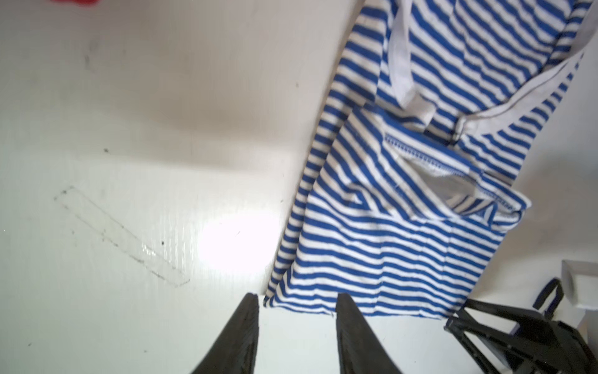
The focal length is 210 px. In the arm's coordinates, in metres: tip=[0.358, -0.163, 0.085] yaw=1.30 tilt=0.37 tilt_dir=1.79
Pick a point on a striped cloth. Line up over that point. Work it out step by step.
Striped cloth: at (408, 207)
Going straight down, the gripper lands at: (265, 229)
Error right in the image ~ 0.109 m
Error up in the image ~ 0.014 m
Image right, in the arm's axes = (cos(yaw), sin(yaw)) = (cos(1.30), sin(1.30)) = (0.267, 0.964)
Image up, in the arm's axes = (-sin(yaw), cos(yaw)) = (-0.964, 0.267)
Move = error right * image right + error up * image up = 0.109 * (0.267, 0.964) + 0.014 * (-0.964, 0.267) = (0.016, 0.109) m
Target = tip + move = (0.358, -0.163) + (0.016, 0.109) = (0.374, -0.054) m
Length of the move = sqrt(0.016**2 + 0.109**2) = 0.110 m
Lined up before the move (within 0.02 m)? 0.110 >= 0.02, so no
